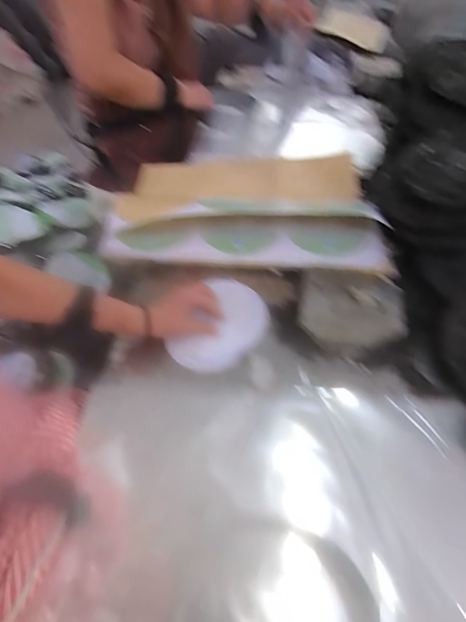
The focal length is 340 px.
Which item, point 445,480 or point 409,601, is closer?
point 409,601

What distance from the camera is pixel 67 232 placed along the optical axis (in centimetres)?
98.3

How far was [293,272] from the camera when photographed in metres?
0.60

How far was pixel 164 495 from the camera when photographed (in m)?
0.40

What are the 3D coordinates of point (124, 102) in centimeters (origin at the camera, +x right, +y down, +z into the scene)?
(-24.9, -47.8, 77.7)

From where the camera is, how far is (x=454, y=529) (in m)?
0.36

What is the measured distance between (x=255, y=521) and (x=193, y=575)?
83mm

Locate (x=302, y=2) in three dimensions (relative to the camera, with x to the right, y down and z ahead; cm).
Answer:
(17.1, -75.8, 83.8)

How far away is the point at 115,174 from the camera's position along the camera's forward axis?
3.143 feet

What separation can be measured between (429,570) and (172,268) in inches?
20.65

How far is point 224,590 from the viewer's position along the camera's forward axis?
343 mm

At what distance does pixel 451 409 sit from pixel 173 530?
0.38m

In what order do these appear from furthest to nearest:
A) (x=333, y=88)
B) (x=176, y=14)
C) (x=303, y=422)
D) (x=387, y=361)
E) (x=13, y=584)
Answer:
(x=333, y=88) → (x=176, y=14) → (x=387, y=361) → (x=303, y=422) → (x=13, y=584)

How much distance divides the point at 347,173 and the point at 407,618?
78.2cm

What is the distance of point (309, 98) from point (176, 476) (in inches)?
45.44

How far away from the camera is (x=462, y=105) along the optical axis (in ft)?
2.06

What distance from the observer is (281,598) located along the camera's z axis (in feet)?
1.09

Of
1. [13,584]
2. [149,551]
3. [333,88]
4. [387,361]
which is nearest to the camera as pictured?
[13,584]

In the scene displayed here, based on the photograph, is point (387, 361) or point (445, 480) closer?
point (445, 480)

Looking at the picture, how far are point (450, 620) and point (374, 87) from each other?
1354 mm

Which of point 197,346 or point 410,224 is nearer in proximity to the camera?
point 197,346

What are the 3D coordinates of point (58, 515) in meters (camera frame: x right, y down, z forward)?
(-0.168, 0.197, 0.321)

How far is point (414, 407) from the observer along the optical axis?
448 millimetres
